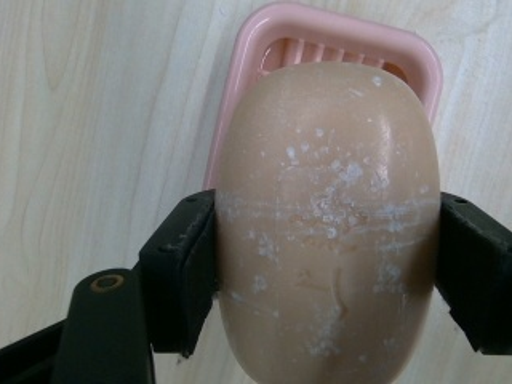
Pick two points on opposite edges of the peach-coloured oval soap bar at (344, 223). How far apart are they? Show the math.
Actual span ≈ 5.1 cm
Opposite edges: (218, 223), (437, 223)
Span in the image = 437 − 218 = 219 px
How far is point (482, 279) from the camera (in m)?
0.07
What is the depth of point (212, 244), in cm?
8.4
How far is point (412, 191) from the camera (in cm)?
7.6
